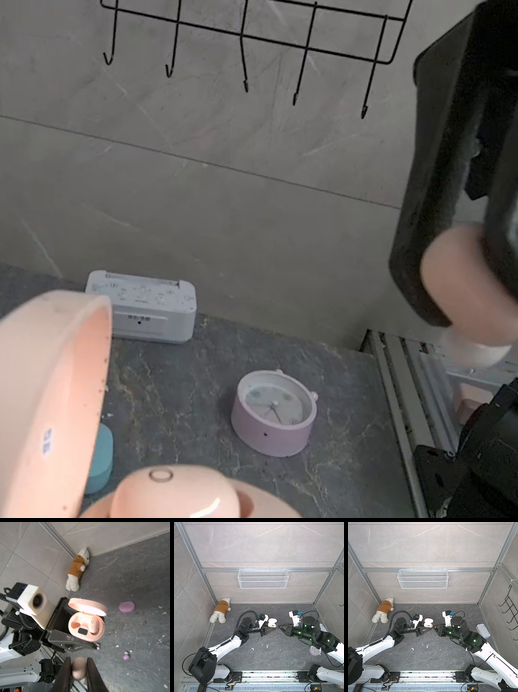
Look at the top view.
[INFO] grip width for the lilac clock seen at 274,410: 8.3 cm
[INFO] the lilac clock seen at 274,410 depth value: 52.5 cm
